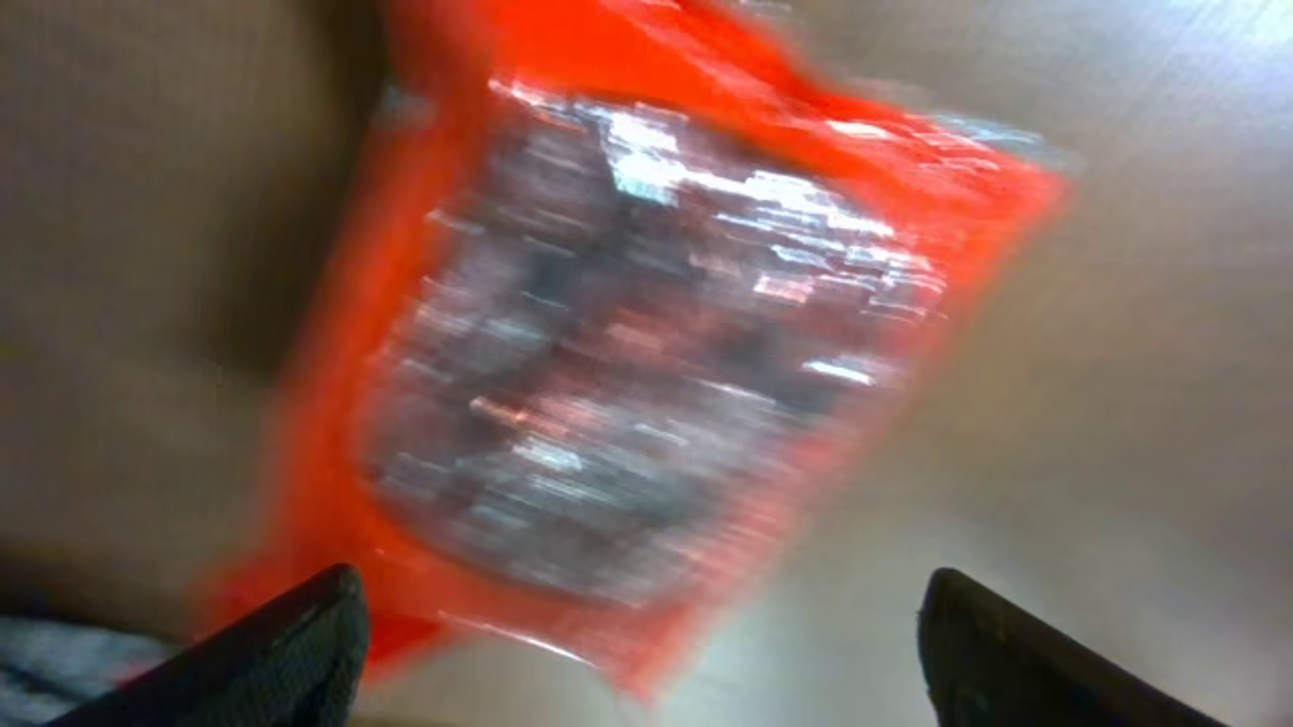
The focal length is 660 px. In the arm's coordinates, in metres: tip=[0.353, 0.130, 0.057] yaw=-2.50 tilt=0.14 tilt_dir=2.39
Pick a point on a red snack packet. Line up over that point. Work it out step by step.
Red snack packet: pixel (649, 346)
Where the gripper would land: (635, 358)
Gap right in the picture ≈ 0.003 m
Gap up in the picture ≈ 0.003 m
Picture right, in the arm's axes = (cos(yaw), sin(yaw)) = (cos(-2.50), sin(-2.50)) = (-0.801, -0.598)
Picture up, in the arm's axes = (-sin(yaw), cos(yaw)) = (0.598, -0.801)
Move = gap right × picture right + gap up × picture up = 0.003 × (-0.801, -0.598) + 0.003 × (0.598, -0.801) = (-0.001, -0.004) m
Target = tip + move = (0.353, 0.130) + (-0.001, -0.004) = (0.352, 0.126) m
Length of the move = √((-0.001)² + (-0.004)²) = 0.004 m
Lined up before moving (within 0.02 m)? 0.004 < 0.02, so yes
